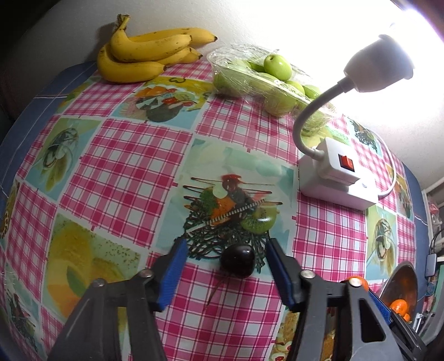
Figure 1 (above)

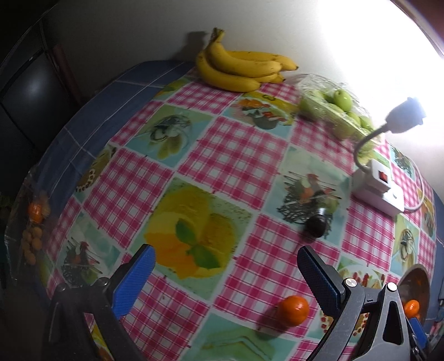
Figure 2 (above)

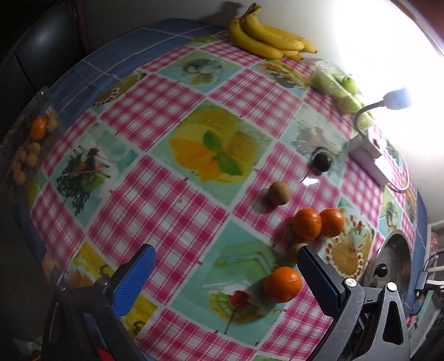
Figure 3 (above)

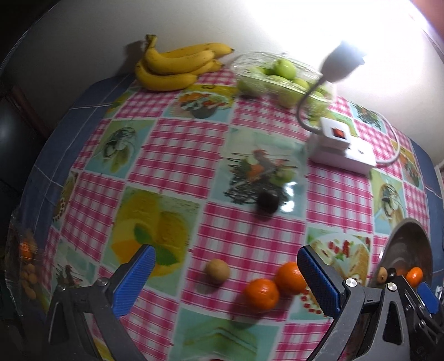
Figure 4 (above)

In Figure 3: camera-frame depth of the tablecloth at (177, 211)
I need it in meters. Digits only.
0.171
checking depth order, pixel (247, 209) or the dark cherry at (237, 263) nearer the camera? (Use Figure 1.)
dark cherry at (237, 263)
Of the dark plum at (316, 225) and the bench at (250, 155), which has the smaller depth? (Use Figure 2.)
dark plum
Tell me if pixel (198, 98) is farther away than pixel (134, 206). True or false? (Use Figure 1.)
true
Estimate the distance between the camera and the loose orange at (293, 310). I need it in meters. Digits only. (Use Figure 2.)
0.127
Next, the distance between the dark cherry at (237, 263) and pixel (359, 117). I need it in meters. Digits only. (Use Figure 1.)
0.393
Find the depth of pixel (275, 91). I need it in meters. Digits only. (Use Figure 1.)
0.160
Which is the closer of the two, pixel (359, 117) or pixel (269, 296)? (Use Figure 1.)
pixel (269, 296)
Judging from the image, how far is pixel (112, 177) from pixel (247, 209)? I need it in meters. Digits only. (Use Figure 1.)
0.134
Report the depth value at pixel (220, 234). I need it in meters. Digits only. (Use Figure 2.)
0.189
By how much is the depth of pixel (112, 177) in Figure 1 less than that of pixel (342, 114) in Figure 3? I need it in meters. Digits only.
0.131
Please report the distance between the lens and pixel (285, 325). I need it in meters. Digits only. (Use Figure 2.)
0.129
